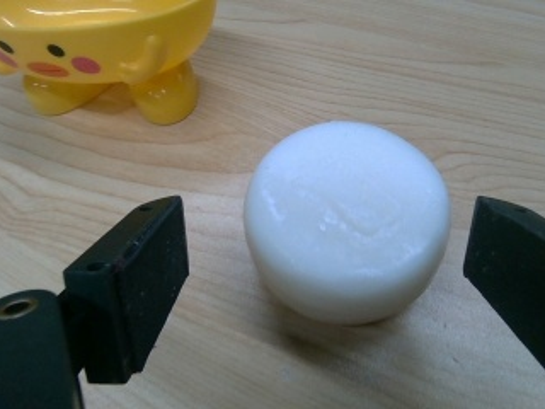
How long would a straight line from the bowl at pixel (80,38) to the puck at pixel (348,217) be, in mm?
115 millimetres.

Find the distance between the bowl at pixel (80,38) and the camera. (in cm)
13.7 centimetres.

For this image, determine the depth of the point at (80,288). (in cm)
6.4 centimetres.

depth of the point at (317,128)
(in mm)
126 millimetres.

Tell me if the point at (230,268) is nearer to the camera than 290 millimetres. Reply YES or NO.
YES.

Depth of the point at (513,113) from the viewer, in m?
0.169 metres.

